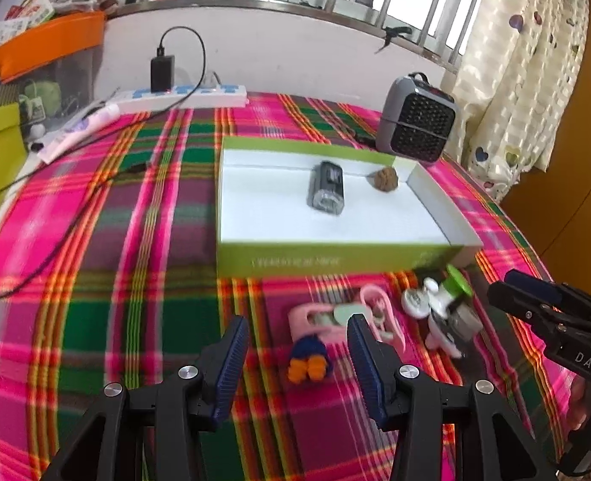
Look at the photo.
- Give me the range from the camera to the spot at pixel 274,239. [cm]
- 20.6 centimeters
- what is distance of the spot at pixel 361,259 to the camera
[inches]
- 7.2 inches
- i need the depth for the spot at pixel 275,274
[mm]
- 176 millimeters
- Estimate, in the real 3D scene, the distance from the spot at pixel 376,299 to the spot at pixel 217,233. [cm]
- 11.4 centimeters
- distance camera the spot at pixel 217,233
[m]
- 0.149 meters
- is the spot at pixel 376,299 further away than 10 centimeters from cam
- yes
